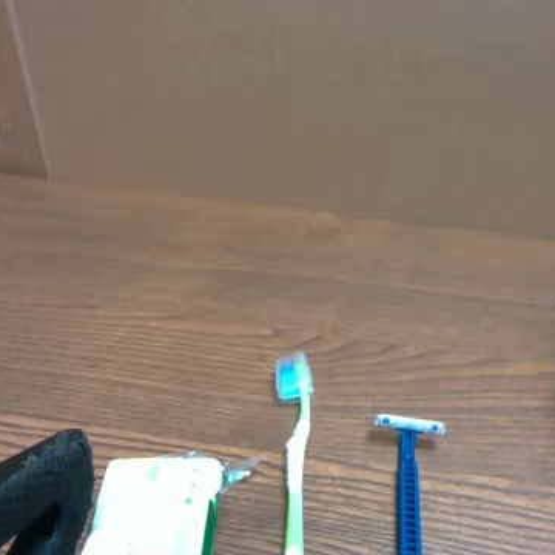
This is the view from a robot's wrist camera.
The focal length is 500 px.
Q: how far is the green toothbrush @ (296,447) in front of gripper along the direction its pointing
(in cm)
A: About 15 cm.
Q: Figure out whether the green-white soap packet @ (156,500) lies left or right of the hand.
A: Left.
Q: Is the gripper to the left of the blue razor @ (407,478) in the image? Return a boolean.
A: True
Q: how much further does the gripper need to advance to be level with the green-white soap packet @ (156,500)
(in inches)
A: About 4 in.
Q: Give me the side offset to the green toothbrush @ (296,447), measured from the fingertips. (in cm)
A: Left 3 cm.
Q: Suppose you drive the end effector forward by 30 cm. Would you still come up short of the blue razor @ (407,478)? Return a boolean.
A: False
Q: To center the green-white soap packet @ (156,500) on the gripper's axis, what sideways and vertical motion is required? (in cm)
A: Left 9 cm / down 13 cm.
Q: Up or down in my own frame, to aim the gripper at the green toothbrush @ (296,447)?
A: Down.
